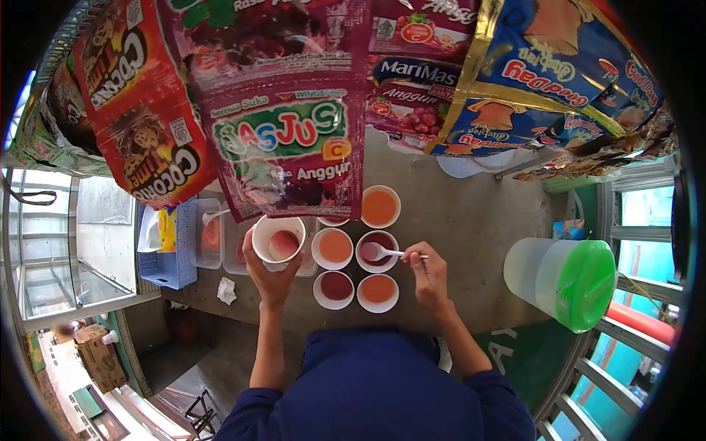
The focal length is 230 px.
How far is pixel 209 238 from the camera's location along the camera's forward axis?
0.52 meters

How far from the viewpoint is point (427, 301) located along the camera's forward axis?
1.011 feet

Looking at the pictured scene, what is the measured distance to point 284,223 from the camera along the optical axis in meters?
0.35

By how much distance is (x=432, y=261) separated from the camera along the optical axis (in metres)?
0.31

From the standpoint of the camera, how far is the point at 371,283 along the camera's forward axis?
0.62m

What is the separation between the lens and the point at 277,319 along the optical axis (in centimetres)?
33.3

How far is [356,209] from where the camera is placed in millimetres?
123

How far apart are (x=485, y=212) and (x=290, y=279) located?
0.43 m

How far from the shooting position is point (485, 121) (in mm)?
114

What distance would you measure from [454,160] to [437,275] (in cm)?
19.7

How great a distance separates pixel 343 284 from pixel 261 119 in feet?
1.50

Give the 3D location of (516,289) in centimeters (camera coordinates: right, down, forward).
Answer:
(39.0, 14.1, 38.6)

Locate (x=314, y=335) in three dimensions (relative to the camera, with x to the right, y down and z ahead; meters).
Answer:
(-0.068, 0.246, 0.471)

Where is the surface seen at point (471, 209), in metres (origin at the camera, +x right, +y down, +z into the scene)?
(0.284, -0.040, 0.446)

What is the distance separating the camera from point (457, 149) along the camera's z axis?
18.3cm
